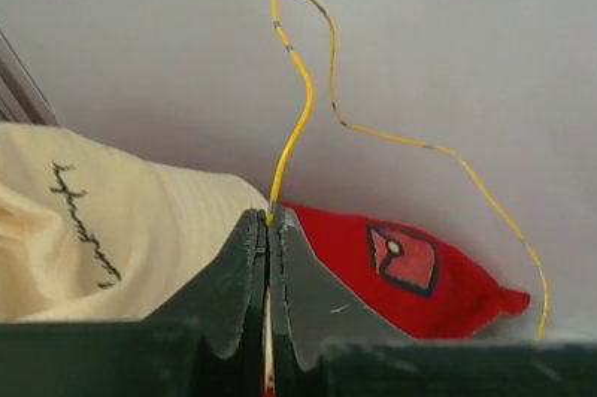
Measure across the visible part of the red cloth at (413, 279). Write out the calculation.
Physical size ≈ 13.5 cm
Edge pixels: (298, 204), (484, 325)
Apparent size = √((484 - 298)² + (325 - 204)²) = 222 px
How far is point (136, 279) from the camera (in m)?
0.228
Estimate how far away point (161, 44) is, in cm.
36.9
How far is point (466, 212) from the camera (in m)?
0.359
